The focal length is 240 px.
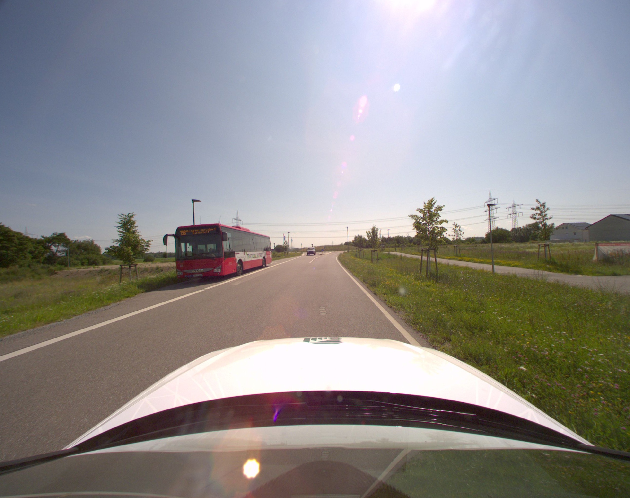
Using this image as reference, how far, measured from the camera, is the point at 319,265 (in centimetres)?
2138

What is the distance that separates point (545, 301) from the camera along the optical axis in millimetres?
7220

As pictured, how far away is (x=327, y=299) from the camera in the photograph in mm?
6904

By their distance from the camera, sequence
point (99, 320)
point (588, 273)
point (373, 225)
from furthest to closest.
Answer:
1. point (373, 225)
2. point (588, 273)
3. point (99, 320)

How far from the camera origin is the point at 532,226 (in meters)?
20.9

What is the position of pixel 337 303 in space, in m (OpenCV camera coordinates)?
(0.50, 1.51, 6.41)

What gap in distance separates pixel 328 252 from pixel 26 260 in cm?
7618

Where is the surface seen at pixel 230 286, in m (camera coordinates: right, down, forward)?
(-3.76, 1.63, 10.01)

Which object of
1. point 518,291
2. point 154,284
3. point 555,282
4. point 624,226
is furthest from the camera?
point 624,226

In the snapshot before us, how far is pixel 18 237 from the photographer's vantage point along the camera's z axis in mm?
58175

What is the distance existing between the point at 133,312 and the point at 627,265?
96.1 feet

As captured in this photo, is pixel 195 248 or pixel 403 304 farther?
pixel 195 248

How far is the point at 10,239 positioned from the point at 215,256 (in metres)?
81.5

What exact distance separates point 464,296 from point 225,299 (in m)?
6.68

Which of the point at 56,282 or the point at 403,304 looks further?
the point at 56,282

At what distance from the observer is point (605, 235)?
2785 inches

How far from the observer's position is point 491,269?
689 inches

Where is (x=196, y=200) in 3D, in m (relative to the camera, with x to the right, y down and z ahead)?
(-8.27, -3.11, 15.79)

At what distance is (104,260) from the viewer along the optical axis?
71421 millimetres

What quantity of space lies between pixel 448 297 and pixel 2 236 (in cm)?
9242

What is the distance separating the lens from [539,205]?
20.5 m

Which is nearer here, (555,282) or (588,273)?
(555,282)

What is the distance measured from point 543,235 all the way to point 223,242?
26.0m
